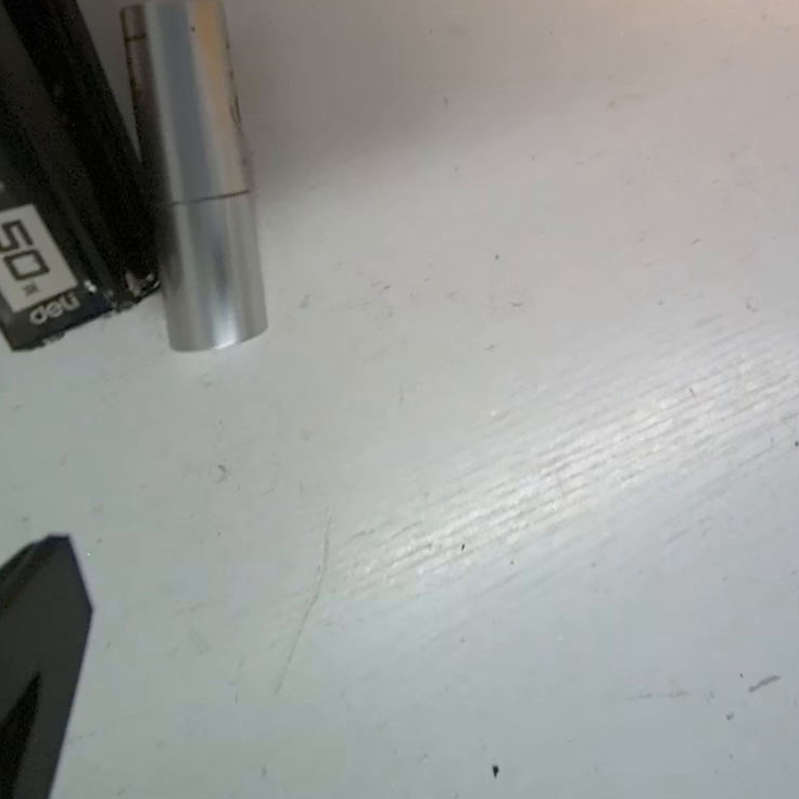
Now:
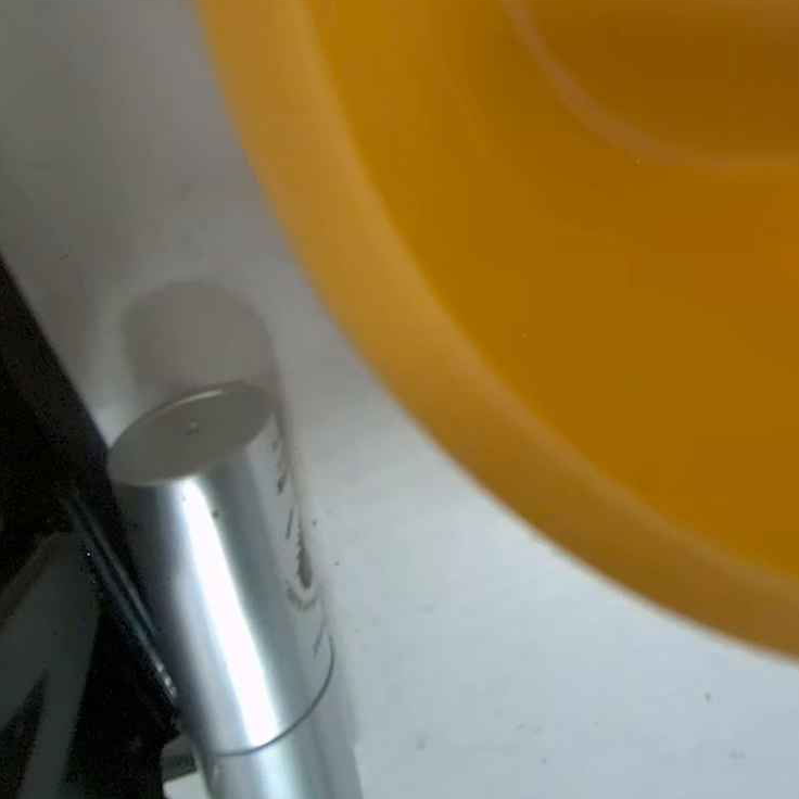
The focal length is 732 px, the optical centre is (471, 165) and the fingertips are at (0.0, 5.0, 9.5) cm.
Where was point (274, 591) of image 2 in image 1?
[219, 98]
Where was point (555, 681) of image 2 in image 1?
[397, 244]
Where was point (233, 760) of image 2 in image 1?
[185, 206]
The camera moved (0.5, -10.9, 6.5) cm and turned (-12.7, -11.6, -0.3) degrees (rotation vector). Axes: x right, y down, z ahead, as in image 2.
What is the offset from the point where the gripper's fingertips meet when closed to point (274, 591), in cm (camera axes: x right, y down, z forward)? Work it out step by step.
In image 1: (219, 98)
Lens distortion: small
Corrected for the turn = (219, 98) rotated by (12.7, 11.6, 0.3) degrees = (370, -66)
Disparity in y = -66 - 591 = -657 px
Pixels from centre = -66 - 165 = -231 px
Depth = (focal length * move down - pixels from centre * move ahead) / disparity = (732 * (-10.9) - (-231) * 6.5) / (-657) = (-7978.8 - (-1501.5)) / (-657) = -6477.3 / (-657) = 9.9 cm
Right of the camera: about -2.7 cm
Down from the camera: about 5.4 cm
From the fingertips = (right, down, depth) - fingertips = (-2.7, 5.4, 9.9) - (0.0, 5.0, 9.5) = (-2.7, 0.4, 0.4) cm
Between the fingers? maybe
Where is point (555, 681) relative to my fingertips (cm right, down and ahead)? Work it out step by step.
In image 1: (397, 244)
Lens distortion: small
Corrected for the turn = (397, 244) rotated by (12.7, 11.6, 0.3) degrees = (546, 81)
Disparity in y = 81 - 681 = -600 px
Pixels from centre = 81 - 165 = -84 px
Depth = (focal length * move down - pixels from centre * move ahead) / disparity = (732 * (-10.9) - (-84) * 6.5) / (-600) = (-7978.8 - (-546)) / (-600) = -7432.8 / (-600) = 12.4 cm
Right of the camera: about 1.4 cm
Down from the camera: about 8.2 cm
From the fingertips = (right, down, depth) - fingertips = (1.4, 8.2, 12.4) - (0.0, 5.0, 9.5) = (1.4, 3.2, 2.9) cm
Between the fingers? no
